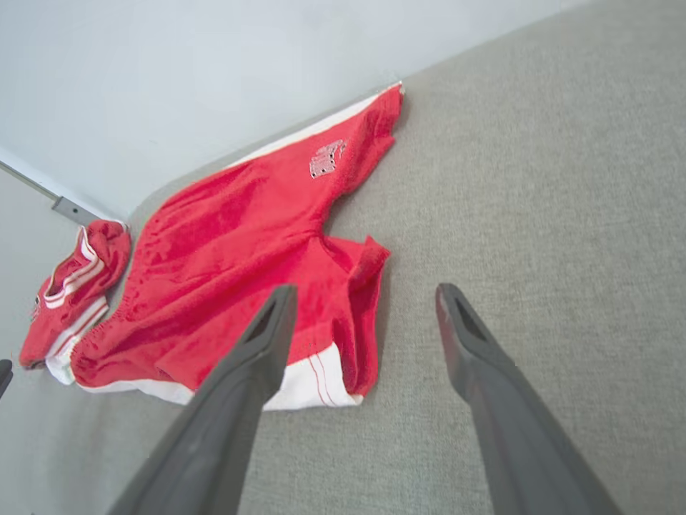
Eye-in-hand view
Report the depth difference of the point at (58, 92) with respect to the point at (260, 222). [centimetres]
39.5 cm
is the camera less than 8 cm away from the point at (496, 309)
(yes/no)
no
Need depth of the point at (353, 150) from the camera. [centimetres]
27.7 cm
